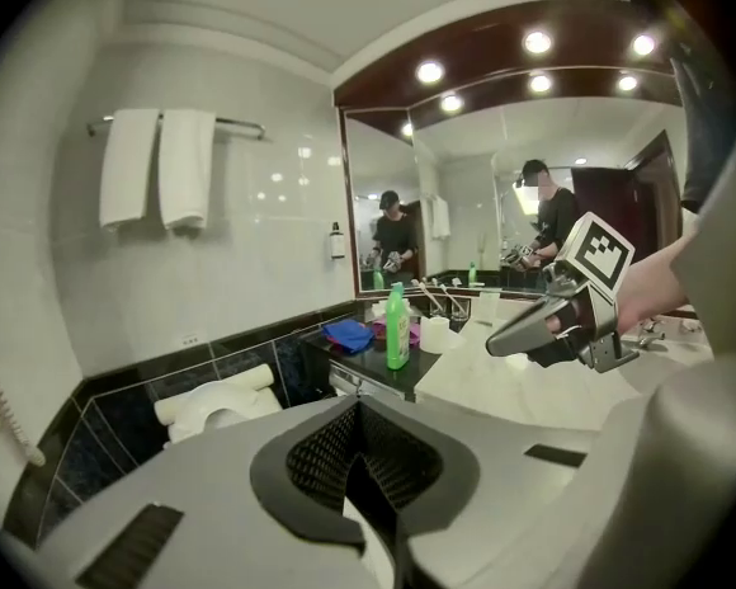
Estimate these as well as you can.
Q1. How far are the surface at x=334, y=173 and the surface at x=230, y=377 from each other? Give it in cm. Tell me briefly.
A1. Around 100.1 centimetres, point to point.

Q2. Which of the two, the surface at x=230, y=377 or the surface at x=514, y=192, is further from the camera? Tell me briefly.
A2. the surface at x=514, y=192

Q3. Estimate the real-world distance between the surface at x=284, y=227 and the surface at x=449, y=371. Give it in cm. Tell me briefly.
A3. Best guess: 75.9 centimetres.

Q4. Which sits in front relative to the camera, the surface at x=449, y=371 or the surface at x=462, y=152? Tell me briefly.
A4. The nearer one is the surface at x=449, y=371.

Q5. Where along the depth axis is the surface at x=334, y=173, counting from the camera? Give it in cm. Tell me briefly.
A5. Estimated at 84.3 centimetres.

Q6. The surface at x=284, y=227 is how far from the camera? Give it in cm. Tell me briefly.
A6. Somewhere near 69.1 centimetres.

